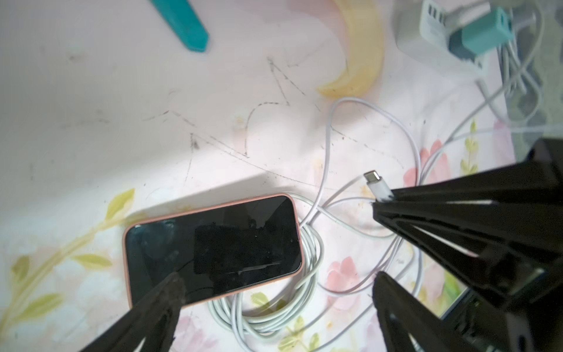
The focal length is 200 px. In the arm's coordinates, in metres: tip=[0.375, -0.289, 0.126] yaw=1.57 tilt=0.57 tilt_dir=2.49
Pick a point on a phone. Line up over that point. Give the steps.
Phone: pixel (213, 243)
Going straight down, the gripper lands at: (242, 227)
Offset right in the image ≈ -0.025 m
Offset up in the image ≈ -0.011 m
Image right, in the arm's axes = (cos(yaw), sin(yaw)) = (cos(1.57), sin(1.57)) = (0.001, 1.000)
Image up, in the arm's axes = (-sin(yaw), cos(yaw)) = (-1.000, 0.001)
Move = offset right × image right + offset up × image up = -0.025 × (0.001, 1.000) + (-0.011) × (-1.000, 0.001) = (0.011, -0.025) m
Target = tip + move = (0.375, -0.289) + (0.011, -0.025) = (0.386, -0.314) m
Distance to move = √(0.011² + (-0.025)²) = 0.027 m
Already lined up (within 0.02 m)? 0.027 ≥ 0.02, so no
